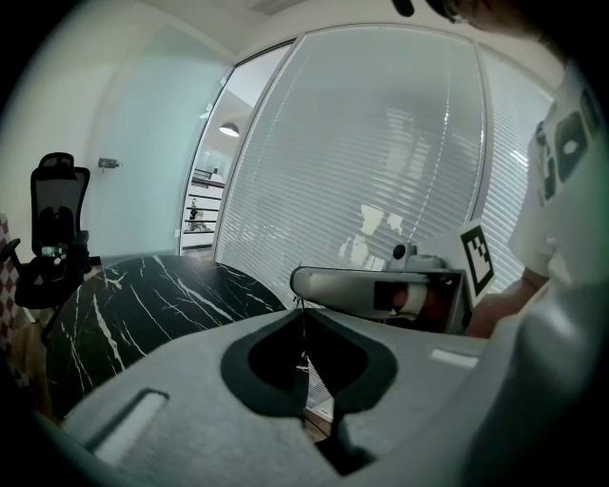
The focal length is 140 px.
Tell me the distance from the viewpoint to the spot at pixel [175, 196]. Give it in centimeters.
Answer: About 120.0 cm
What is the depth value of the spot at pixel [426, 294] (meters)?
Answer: About 0.086 m
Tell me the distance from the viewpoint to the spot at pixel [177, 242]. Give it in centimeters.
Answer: About 141.0 cm
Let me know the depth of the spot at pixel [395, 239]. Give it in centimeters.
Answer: About 43.4 cm
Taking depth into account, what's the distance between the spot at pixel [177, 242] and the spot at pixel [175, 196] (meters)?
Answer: About 0.559 m
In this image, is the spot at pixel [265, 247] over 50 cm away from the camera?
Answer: Yes
